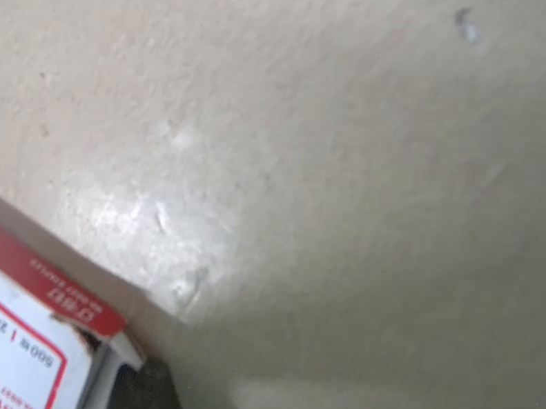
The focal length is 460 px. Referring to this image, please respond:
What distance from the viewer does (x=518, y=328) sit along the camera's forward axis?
0.278 ft

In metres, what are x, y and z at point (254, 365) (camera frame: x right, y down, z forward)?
(-0.005, 0.028, 0.095)

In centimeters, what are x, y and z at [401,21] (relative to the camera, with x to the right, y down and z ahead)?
(1.8, -2.6, 7.5)

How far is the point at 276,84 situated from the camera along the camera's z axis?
0.263ft

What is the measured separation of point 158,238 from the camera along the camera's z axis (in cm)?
9.2

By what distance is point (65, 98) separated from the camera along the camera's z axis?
0.286 ft

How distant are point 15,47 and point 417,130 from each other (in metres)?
0.078

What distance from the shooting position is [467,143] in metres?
0.078

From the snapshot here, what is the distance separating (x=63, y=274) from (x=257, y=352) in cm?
4.3

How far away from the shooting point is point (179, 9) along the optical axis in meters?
0.079

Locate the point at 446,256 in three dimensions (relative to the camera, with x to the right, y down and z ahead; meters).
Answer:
(0.025, 0.007, 0.084)

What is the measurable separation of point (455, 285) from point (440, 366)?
1.3 centimetres

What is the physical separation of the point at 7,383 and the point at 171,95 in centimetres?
6.8

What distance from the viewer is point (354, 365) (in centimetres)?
9.1

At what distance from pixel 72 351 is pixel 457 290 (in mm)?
68

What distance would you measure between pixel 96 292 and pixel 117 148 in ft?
0.101

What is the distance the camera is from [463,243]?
0.083 meters

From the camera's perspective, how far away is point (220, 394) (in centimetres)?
9.8
